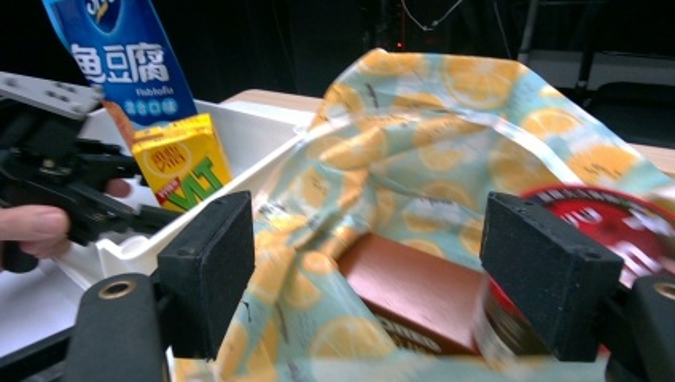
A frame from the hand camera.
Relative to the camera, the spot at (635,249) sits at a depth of 11.1 cm.
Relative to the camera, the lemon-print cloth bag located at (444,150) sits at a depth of 23.7 cm.
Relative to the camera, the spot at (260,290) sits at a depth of 18.0 cm.
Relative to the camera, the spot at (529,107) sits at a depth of 18.5 cm.
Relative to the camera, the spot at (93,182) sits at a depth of 29.1 cm.
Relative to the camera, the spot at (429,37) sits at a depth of 160.5 cm.
